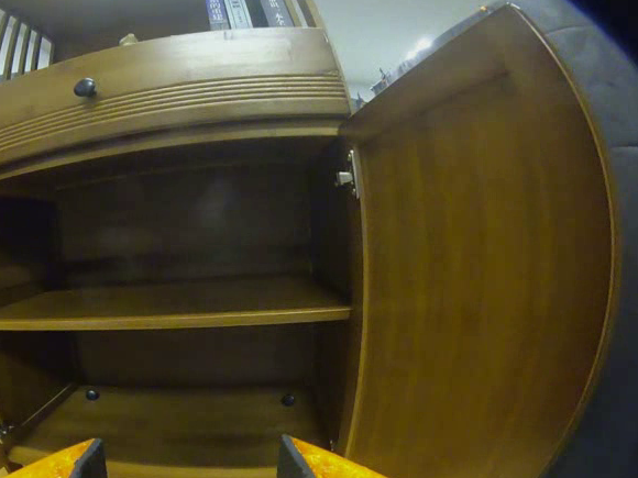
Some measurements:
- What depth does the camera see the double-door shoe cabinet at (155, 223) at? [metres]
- Approximately 0.711 metres.
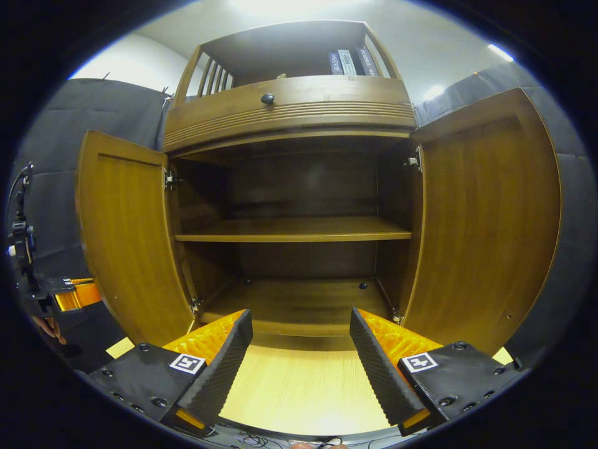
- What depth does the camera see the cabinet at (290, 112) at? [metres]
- Approximately 0.349 metres.
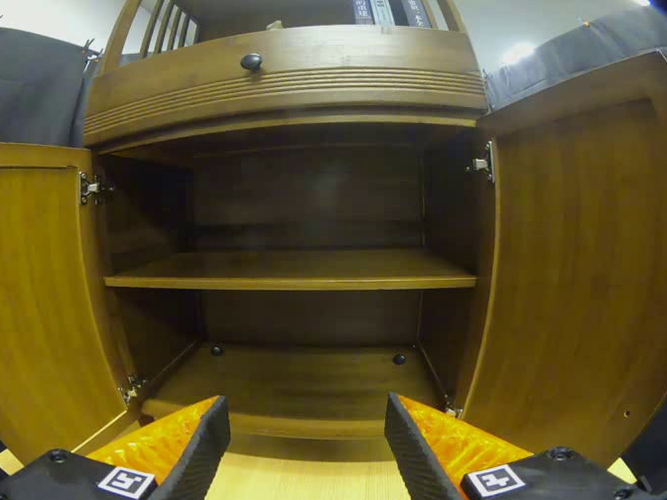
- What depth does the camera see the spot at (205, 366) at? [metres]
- Approximately 0.670 metres.
